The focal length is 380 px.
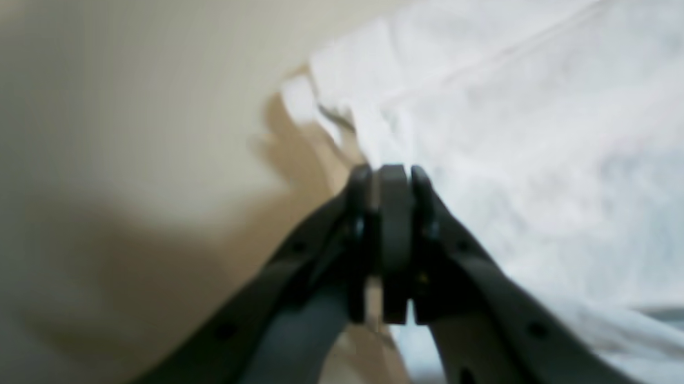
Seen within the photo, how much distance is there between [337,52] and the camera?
158 mm

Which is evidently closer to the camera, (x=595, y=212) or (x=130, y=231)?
(x=595, y=212)

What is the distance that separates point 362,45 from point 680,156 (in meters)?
0.131

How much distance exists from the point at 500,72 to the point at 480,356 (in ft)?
0.372

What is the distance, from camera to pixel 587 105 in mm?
135

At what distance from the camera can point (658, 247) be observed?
0.128 meters

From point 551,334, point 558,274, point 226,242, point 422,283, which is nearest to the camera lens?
point 551,334

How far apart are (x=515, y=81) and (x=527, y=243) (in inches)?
2.47

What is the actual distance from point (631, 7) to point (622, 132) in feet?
0.167

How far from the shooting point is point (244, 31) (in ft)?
0.559

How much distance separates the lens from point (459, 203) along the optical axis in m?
0.138

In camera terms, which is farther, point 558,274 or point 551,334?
point 558,274

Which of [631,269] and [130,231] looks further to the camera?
[130,231]

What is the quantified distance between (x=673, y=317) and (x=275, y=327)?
0.151 m

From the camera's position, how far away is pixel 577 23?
141 mm

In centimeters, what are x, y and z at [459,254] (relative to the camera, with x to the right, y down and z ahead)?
(2.6, 1.4, 8.1)

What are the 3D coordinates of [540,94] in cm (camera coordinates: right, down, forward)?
(7.6, -3.7, 13.8)

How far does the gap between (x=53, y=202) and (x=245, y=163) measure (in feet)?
0.426

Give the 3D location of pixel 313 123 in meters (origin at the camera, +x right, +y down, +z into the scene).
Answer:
(-0.011, -0.029, 0.164)

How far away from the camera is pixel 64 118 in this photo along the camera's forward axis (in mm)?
219

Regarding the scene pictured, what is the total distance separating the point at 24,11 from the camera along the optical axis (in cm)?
21.4

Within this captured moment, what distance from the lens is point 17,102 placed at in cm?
22.9

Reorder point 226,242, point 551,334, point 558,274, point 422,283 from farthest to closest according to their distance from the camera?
point 226,242 > point 558,274 > point 422,283 > point 551,334
